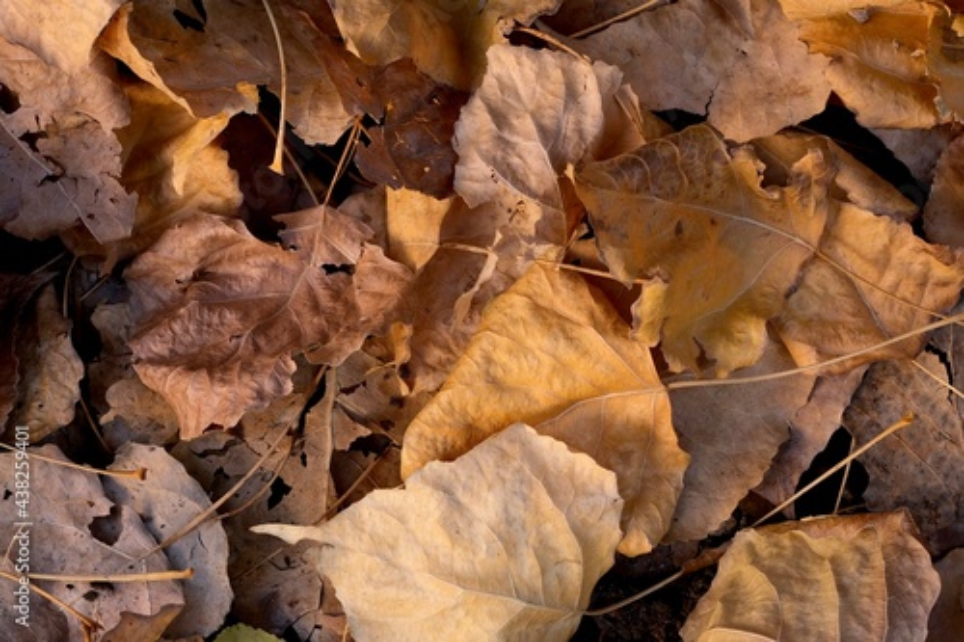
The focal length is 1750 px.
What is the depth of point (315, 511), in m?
0.377
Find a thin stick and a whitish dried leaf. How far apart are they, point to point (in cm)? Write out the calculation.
Thin stick: at (837, 467), depth ≈ 36.8 cm
Whitish dried leaf: at (473, 544), depth ≈ 34.0 cm
Gap across the image ≈ 7.7 cm
Depth gap = 36.8 - 34.0 = 2.8 cm
Total distance = sqrt(gap across the image^2 + depth gap^2) = sqrt(7.7^2 + 2.8^2) = 8.2 cm
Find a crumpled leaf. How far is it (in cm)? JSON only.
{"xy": [563, 396], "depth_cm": 35.0}
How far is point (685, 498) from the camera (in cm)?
36.0
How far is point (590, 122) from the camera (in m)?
0.347
